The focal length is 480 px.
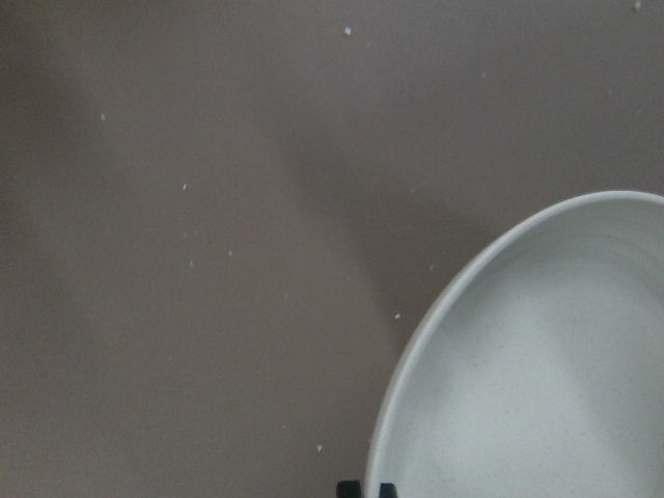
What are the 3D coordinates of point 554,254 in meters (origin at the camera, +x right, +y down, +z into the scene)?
(0.088, 0.001, 0.192)

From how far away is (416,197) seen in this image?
26.5 centimetres

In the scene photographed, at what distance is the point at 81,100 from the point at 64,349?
0.119 m

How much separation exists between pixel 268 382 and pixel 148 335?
63 millimetres

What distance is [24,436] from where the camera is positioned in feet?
0.720

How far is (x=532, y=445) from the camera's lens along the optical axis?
0.188 m

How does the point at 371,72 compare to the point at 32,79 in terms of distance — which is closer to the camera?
the point at 32,79

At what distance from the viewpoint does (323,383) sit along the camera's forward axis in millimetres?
249

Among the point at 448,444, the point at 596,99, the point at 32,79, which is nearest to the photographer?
the point at 448,444

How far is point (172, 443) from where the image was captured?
233mm

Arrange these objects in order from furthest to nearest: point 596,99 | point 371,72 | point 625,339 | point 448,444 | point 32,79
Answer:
point 596,99 → point 371,72 → point 32,79 → point 625,339 → point 448,444

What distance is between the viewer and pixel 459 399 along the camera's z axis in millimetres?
180

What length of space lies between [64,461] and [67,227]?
10.9 centimetres

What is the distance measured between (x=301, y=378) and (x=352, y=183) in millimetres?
105

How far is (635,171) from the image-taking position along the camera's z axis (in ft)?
0.968

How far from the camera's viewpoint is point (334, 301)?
9.94 inches

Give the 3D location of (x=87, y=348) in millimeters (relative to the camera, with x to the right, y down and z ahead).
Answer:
(-115, 45, 227)

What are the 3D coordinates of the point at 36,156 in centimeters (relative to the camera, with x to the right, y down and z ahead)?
(-13.9, -4.5, 22.7)

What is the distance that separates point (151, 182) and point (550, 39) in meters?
0.242

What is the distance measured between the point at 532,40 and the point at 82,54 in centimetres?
24.6

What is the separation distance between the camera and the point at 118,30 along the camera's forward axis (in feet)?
0.777

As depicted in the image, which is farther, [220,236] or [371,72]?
[371,72]
